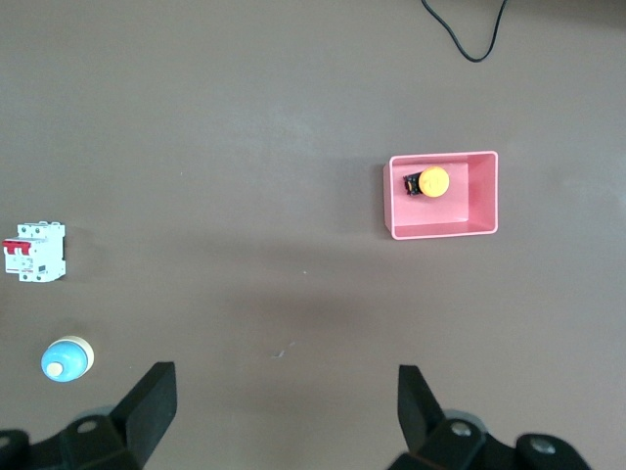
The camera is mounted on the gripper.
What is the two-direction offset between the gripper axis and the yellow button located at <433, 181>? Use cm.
16 right and 9 up
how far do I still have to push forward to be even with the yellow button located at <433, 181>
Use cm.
33
